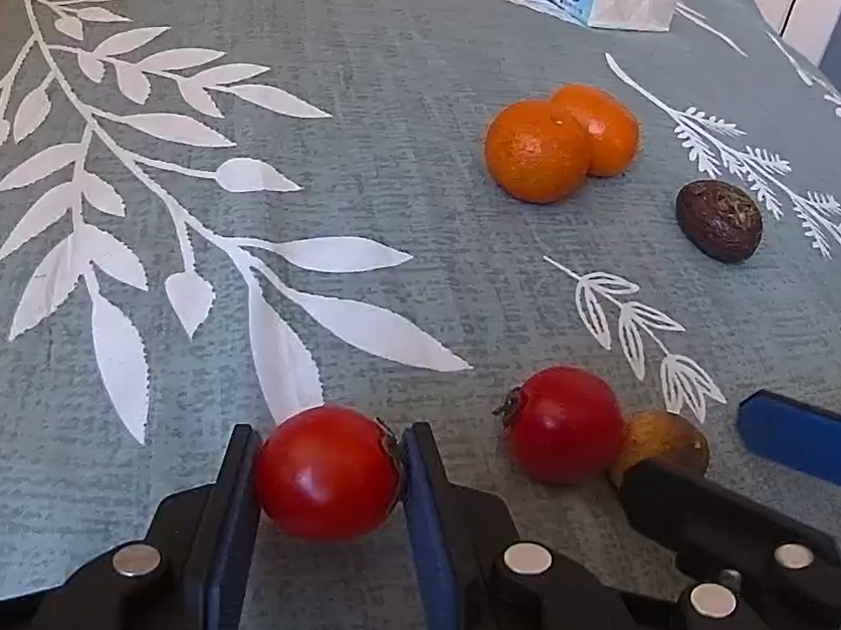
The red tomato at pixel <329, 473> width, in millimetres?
Roughly 27 mm.

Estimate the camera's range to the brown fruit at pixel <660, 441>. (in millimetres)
Roughly 133 mm.

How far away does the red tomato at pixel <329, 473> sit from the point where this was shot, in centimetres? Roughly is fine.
Roughly 10 cm.

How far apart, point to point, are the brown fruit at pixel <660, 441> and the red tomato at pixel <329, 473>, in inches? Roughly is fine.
Roughly 3 in.

